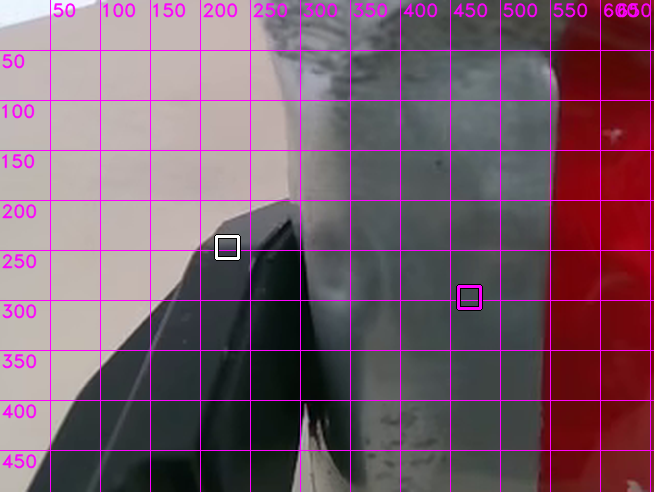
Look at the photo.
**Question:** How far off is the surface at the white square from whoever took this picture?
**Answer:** 8.0 centimetres or so.

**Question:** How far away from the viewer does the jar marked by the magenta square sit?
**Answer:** Somewhere near 6.3 centimetres.

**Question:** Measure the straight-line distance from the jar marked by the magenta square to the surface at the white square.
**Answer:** It's about 2.7 centimetres.

